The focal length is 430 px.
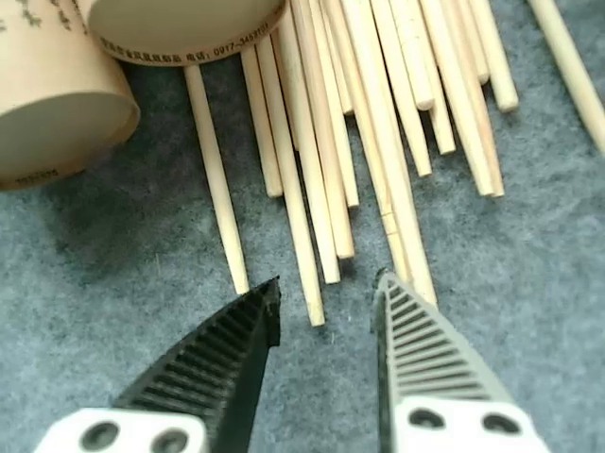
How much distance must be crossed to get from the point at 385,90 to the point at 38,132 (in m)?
0.094

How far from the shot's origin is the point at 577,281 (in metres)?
0.125

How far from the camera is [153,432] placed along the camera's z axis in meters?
0.071

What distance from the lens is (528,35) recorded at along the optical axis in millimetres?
130

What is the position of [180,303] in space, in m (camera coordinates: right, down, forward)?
(-0.040, 0.025, 0.139)

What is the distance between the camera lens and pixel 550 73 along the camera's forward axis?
5.07 inches

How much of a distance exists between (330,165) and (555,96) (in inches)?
2.78

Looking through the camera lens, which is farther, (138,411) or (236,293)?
(236,293)

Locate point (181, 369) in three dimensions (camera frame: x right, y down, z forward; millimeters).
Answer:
(-26, 31, 93)

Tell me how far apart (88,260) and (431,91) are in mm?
122

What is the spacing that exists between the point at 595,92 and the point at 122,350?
165 mm

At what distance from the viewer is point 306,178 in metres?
0.128

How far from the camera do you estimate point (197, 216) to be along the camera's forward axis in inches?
5.53

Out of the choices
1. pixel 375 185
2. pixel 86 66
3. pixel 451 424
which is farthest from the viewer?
pixel 375 185

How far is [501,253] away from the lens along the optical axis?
5.02 inches

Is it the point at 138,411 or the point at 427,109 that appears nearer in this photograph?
the point at 138,411

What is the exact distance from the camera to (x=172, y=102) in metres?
0.145

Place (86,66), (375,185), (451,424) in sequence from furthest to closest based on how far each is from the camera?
(375,185)
(86,66)
(451,424)

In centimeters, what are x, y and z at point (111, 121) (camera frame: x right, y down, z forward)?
(-5.4, -3.0, 12.2)

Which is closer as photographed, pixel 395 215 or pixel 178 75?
pixel 395 215

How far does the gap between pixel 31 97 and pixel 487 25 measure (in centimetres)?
12.3

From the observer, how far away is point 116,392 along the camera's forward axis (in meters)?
0.140

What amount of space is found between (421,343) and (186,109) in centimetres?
10.5
